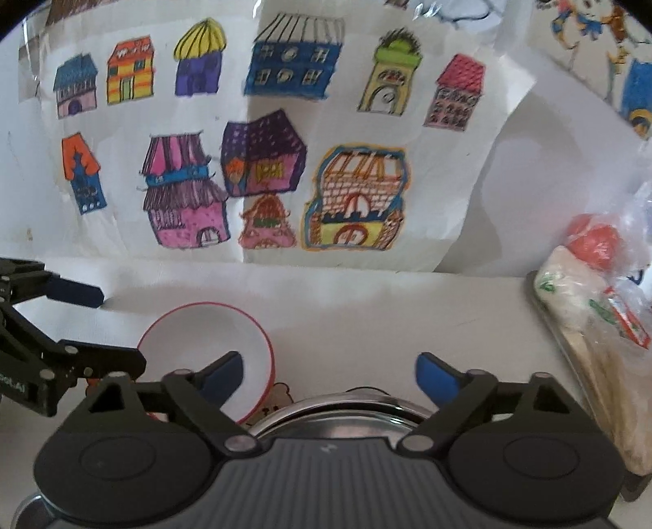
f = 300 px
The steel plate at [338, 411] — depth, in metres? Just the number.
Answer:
0.163
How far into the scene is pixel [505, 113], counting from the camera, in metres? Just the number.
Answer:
0.184
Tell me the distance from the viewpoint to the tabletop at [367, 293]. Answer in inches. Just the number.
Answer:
10.8
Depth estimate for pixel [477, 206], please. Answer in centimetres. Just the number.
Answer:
25.9
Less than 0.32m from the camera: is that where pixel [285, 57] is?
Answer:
Yes
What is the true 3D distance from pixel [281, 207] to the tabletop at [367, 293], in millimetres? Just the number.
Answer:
108
